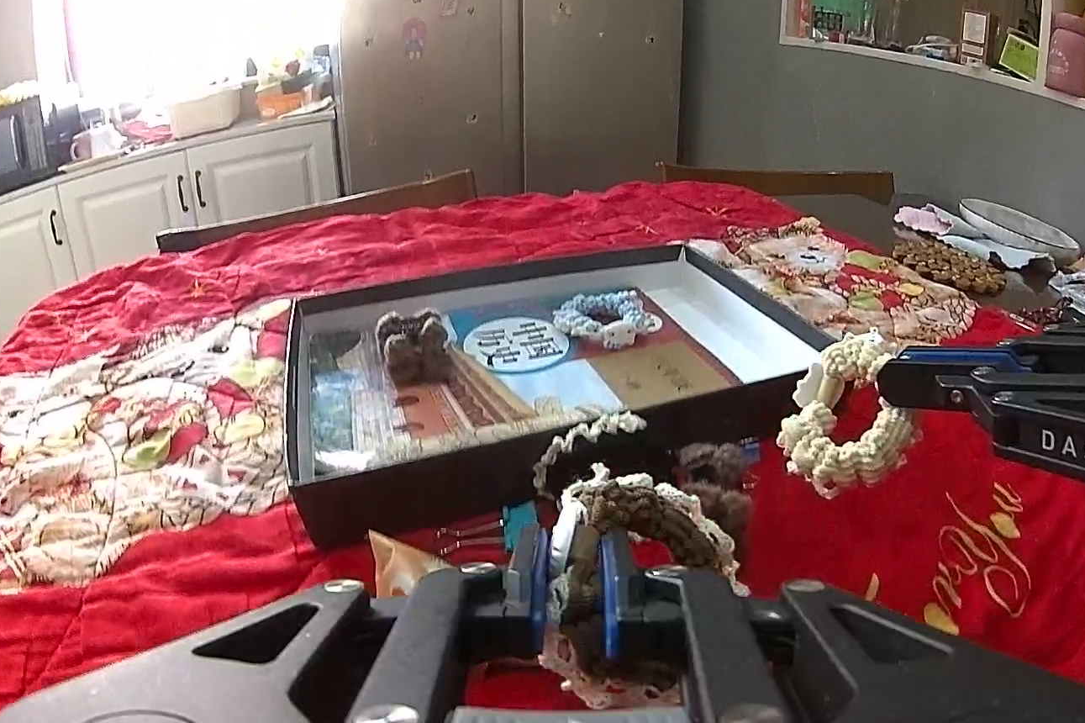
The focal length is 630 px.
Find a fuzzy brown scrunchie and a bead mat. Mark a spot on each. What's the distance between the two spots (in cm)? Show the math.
Fuzzy brown scrunchie: at (411, 343), depth: about 37.2 cm
Bead mat: at (949, 263), depth: about 65.8 cm
Offset in the image plane: about 57.4 cm
Depth offset = 65.8 - 37.2 = 28.6 cm
Distance = sqrt(offset in the image plane^2 + depth offset^2) = sqrt(57.4^2 + 28.6^2) = 64.1 cm
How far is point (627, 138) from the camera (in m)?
1.60
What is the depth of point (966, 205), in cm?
81.5
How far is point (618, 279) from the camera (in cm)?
50.0
